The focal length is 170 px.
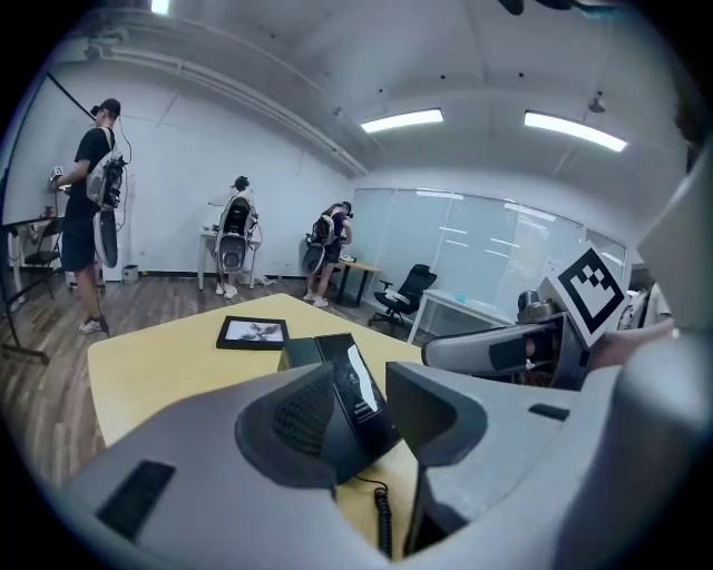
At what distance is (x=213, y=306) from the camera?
5.041 feet

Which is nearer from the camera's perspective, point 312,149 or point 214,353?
point 214,353

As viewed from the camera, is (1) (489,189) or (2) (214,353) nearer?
(2) (214,353)

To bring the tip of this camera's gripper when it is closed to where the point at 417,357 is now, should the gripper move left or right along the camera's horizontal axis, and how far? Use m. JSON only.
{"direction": "right", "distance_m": 0.163}

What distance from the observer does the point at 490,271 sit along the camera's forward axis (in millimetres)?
2136

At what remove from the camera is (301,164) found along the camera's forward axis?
9.030 ft

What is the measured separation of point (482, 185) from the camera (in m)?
2.146

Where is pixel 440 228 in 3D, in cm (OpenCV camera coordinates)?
(136.5, -88.9, 257.6)

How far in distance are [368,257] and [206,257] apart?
280.4 centimetres

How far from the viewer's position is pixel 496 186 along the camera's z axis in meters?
2.025

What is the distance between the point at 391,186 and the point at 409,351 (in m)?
3.436

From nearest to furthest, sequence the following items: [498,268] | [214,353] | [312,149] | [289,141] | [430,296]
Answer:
[214,353], [430,296], [498,268], [289,141], [312,149]

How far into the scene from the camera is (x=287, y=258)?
320.3 centimetres

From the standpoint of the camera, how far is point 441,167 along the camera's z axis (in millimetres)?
2518

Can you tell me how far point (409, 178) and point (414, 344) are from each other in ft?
9.708

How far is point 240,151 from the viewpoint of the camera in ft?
6.231

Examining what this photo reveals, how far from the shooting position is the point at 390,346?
18.94 inches

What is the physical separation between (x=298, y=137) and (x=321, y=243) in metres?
2.261

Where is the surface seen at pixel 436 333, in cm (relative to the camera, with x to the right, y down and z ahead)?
(124.1, 82.5, 249.6)

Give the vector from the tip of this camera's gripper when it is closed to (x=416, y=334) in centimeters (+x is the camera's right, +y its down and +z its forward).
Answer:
(85.1, 73.3, 227.1)

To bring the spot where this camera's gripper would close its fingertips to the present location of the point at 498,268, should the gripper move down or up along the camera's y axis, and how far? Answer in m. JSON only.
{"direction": "up", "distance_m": 0.249}

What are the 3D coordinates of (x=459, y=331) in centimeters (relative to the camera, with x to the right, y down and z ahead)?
(153.7, 75.1, 229.0)

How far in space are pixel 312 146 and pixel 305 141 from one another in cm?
17.0

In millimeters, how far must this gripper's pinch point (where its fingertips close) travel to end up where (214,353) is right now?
326

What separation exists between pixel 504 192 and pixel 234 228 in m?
3.851

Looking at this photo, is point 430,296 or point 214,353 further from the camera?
point 430,296

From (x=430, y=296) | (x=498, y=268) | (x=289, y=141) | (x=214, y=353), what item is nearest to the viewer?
(x=214, y=353)
